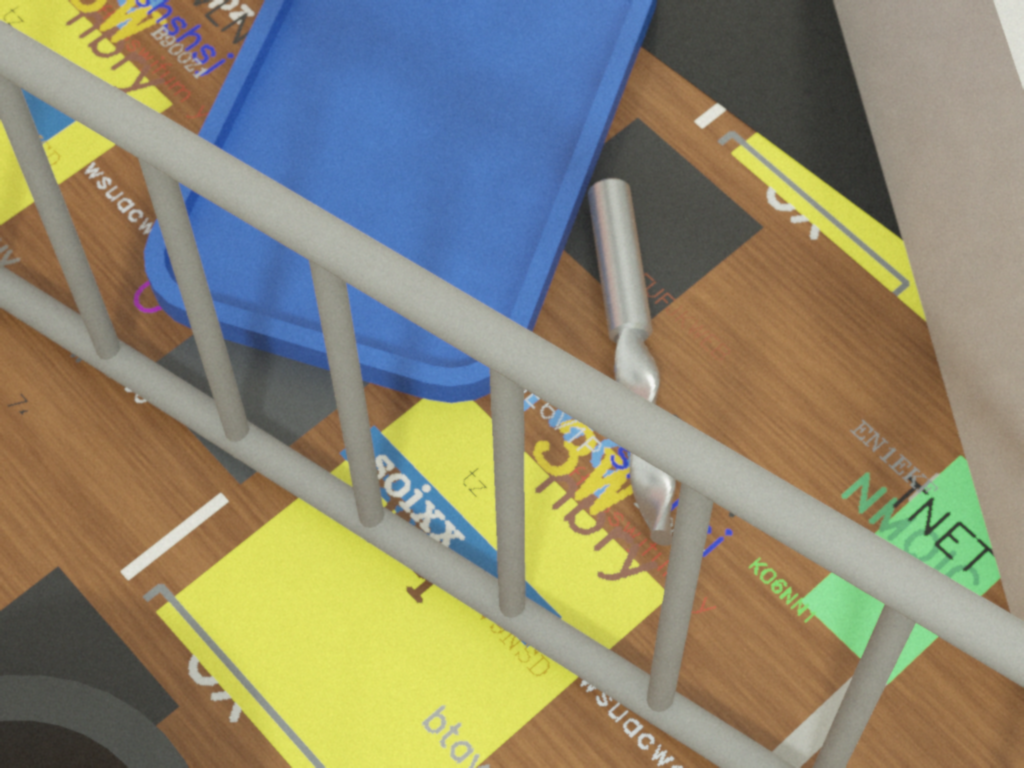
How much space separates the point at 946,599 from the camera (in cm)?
36.0

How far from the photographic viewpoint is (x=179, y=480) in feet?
1.79

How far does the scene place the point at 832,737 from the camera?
0.44 metres

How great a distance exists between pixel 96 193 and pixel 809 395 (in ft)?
0.72

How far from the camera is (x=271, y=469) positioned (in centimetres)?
53.7

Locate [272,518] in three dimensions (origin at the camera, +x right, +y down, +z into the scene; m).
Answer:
(-0.066, 0.037, 0.542)

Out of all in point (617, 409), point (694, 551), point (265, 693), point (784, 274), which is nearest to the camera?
point (617, 409)

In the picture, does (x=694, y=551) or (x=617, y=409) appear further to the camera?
(x=694, y=551)

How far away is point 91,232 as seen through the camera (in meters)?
0.58

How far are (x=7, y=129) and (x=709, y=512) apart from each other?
0.19 metres

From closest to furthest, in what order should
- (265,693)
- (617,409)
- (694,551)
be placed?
(617,409), (694,551), (265,693)

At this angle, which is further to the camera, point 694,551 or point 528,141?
point 528,141

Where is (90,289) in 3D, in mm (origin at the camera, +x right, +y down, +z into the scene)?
(-111, -25, 520)

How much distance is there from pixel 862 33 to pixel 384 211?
15.4 cm

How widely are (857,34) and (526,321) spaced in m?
0.14

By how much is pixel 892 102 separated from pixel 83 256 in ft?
0.77

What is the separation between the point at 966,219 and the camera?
517mm

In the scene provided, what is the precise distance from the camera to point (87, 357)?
55.5cm

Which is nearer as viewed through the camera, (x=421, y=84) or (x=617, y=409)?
(x=617, y=409)

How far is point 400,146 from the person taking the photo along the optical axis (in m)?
0.59

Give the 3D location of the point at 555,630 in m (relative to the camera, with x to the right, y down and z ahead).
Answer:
(0.011, 0.064, 0.513)

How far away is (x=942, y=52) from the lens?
517 millimetres

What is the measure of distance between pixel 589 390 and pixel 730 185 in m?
0.22
